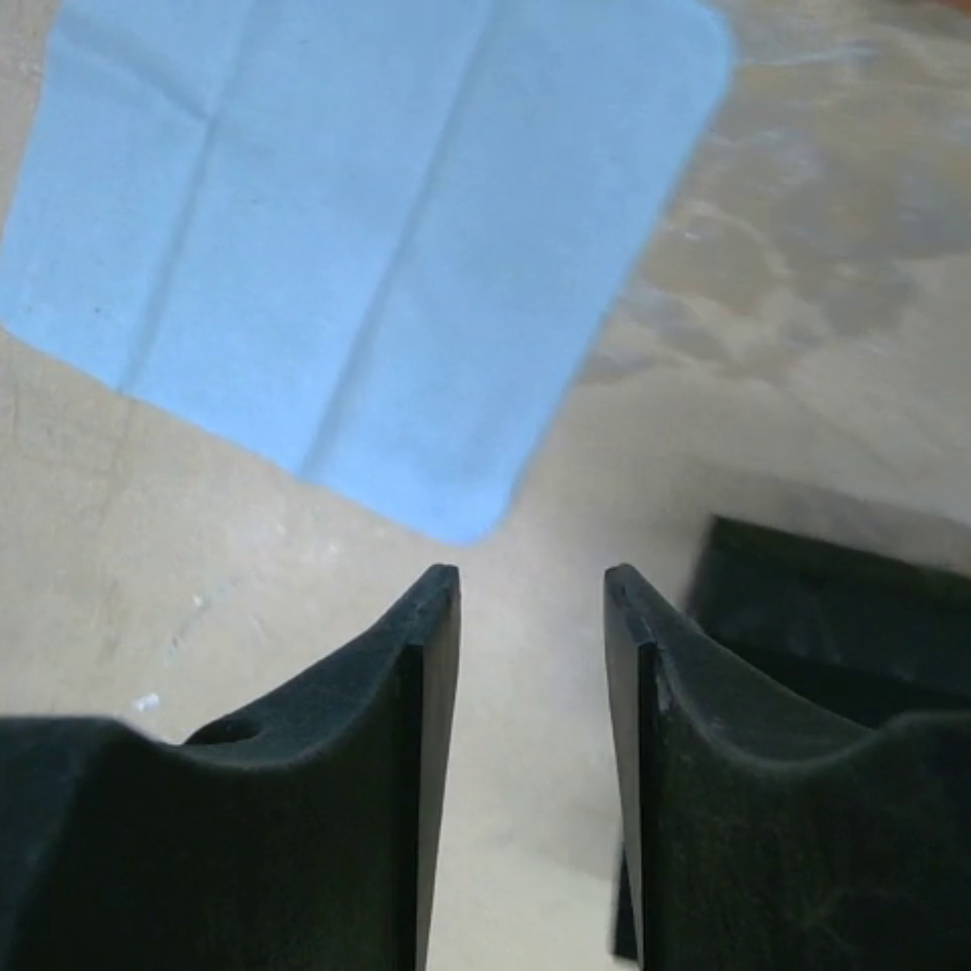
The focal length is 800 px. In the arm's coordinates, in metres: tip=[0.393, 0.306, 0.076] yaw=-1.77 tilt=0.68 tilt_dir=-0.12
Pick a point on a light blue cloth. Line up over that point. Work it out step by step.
Light blue cloth: at (342, 231)
Spot straight below the gripper: (546, 516)
Offset right in the picture ≈ -0.046 m
Offset up in the picture ≈ 0.068 m
Picture right, in the arm's axes = (cos(yaw), sin(yaw)) = (cos(-1.77), sin(-1.77)) = (-0.198, -0.980)
Picture up, in the arm's axes = (-sin(yaw), cos(yaw)) = (0.980, -0.198)
Move = offset right · picture right + offset up · picture up = -0.046 · (-0.198, -0.980) + 0.068 · (0.980, -0.198) = (0.076, 0.032) m
Target = tip + move = (0.393, 0.306) + (0.076, 0.032) = (0.469, 0.338) m
Length of the move = √(0.076² + 0.032²) = 0.082 m
Lined up to begin with (within 0.02 m)? 0.082 ≥ 0.02, so no
